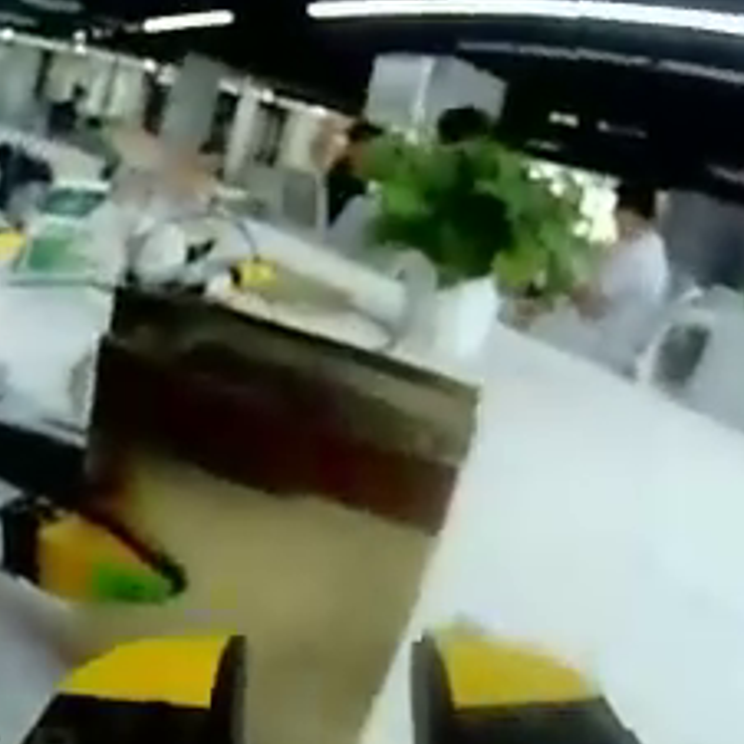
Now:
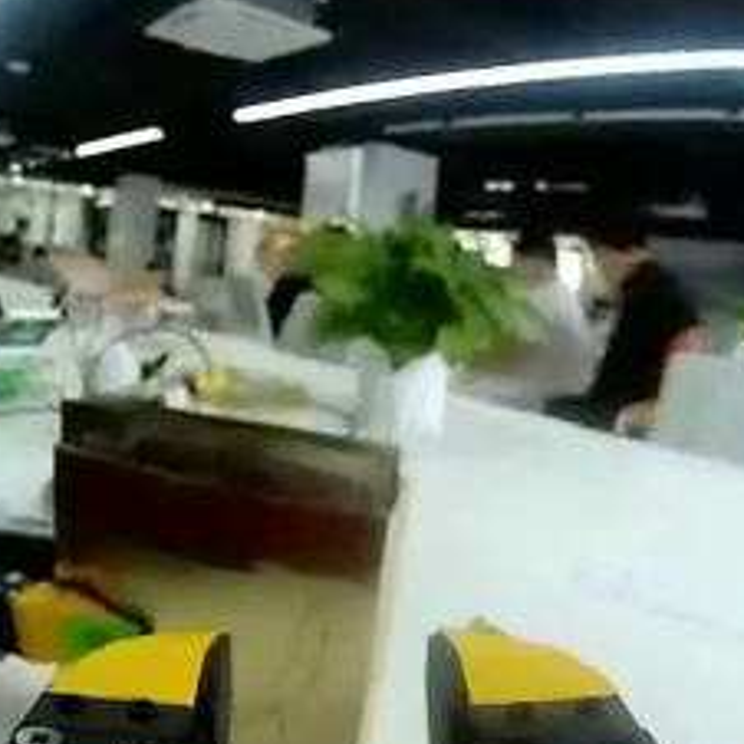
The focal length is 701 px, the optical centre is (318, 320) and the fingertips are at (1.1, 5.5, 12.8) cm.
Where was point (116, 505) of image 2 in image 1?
[159, 411]
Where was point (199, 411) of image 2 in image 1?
[247, 309]
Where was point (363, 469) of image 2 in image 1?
[432, 408]
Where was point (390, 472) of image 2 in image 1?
[464, 416]
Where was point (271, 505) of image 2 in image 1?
[329, 436]
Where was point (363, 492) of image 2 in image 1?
[434, 441]
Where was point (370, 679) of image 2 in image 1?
[402, 622]
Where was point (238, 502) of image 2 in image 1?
[293, 427]
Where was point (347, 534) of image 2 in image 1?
[403, 476]
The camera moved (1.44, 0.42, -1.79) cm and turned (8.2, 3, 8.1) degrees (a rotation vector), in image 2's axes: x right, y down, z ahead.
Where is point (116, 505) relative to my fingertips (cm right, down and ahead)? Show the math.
In image 1: (159, 411)
Lens distortion: too large to triangulate
Depth ≈ 23.6 cm
Right of the camera ≈ -7.2 cm
Down from the camera ≈ 6.6 cm
From the fingertips = (right, down, depth) − fingertips = (-7.2, 6.6, 23.6) − (1.1, 5.5, 12.8) = (-8.3, 1.1, 10.8) cm
Is that point where the fingertips would close? no
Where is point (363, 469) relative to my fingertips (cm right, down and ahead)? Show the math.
In image 1: (432, 408)
Lens distortion: small
Corrected for the turn = (432, 408) rotated by (-8.2, -3, -8.1) degrees = (416, 496)
Parallax in x = 416 − 363 = 53 px
Pixels from centre = 416 − 318 = 98 px
Depth = (focal length × move right − pixels from centre × move ahead) ÷ parallax = (701 × 1.44 − 98 × (-1.79)) ÷ 53 = (1009.44 − (-175.42)) ÷ 53 = 1184.86 ÷ 53 = 22.4 cm
Right of the camera = (x − centre x) × depth ÷ focal length = (363 − 318) × 22.4 ÷ 701 = 1.4 cm
Down from the camera = (y − centre y) × depth ÷ focal length = (469 − 320) × 22.4 ÷ 701 = 4.8 cm
From the fingertips = (right, down, depth) − fingertips = (1.4, 4.8, 22.4) − (1.1, 5.5, 12.8) = (0.3, -0.7, 9.6) cm
Is that point where the fingertips would close? no
